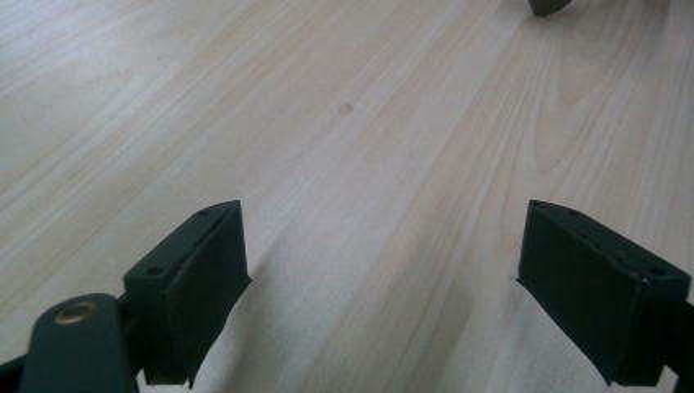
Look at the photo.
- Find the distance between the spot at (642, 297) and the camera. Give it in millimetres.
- 61 mm.
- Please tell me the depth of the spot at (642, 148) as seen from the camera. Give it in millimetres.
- 154 mm.
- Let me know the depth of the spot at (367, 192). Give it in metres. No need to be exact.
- 0.13 m.
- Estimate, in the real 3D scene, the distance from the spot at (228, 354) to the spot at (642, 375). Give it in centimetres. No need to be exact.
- 10 cm.
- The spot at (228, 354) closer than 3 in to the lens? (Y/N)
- N.
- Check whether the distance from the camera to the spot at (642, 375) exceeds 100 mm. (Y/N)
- N.
